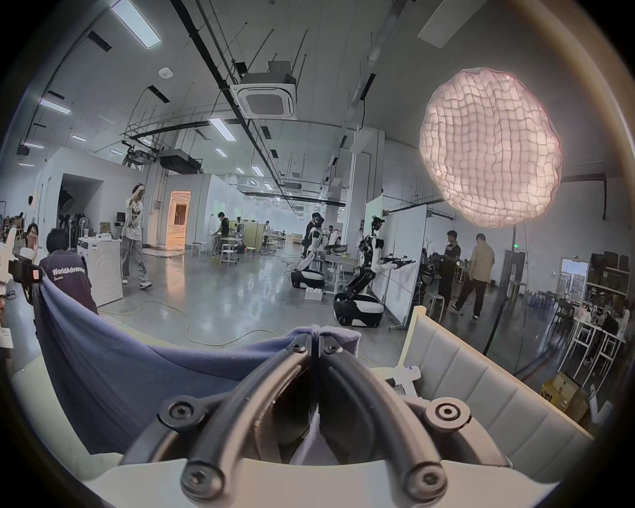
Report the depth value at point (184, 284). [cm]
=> 302 cm
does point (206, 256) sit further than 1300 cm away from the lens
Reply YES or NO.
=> NO
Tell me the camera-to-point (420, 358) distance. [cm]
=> 74 cm
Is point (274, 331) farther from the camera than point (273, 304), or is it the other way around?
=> point (273, 304)
